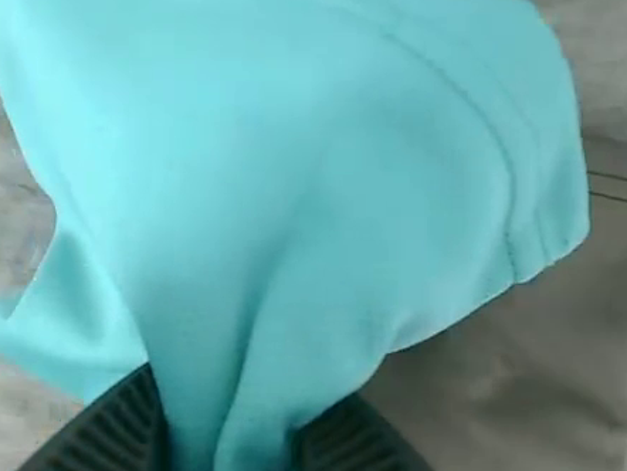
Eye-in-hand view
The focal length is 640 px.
Find the distance between the folded grey-brown shirt at column 535, row 419 and the camera.
A) 9.1 inches
B) 13.6 inches
A
Find the distance between the spot at column 559, row 426 and the camera.
A) 19.5 inches
B) 42.0 inches
C) 9.1 inches
D) 90.3 inches
C
Find the distance between the spot at column 20, row 403 and the camera.
A) 5.8 inches
B) 9.0 inches
C) 3.7 inches
D) 13.9 inches
B
